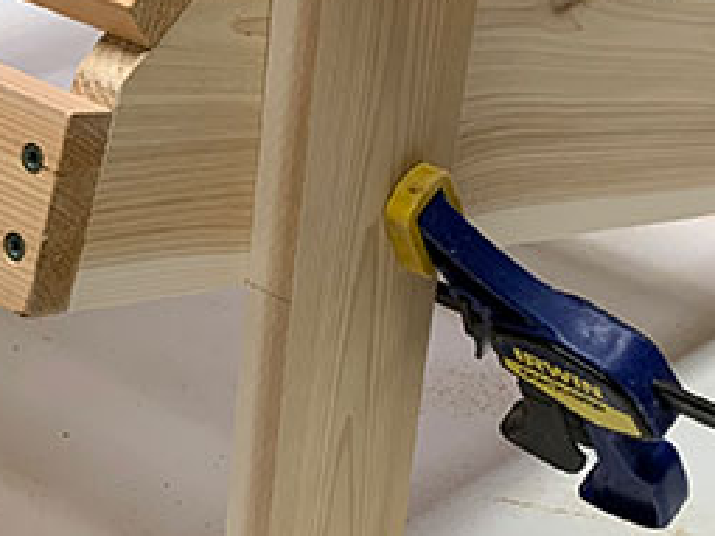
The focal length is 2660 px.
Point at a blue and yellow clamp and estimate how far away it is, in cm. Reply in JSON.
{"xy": [550, 357], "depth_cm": 94.8}
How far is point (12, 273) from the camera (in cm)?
88.9
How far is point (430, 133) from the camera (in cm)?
95.3
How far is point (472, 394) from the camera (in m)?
1.23
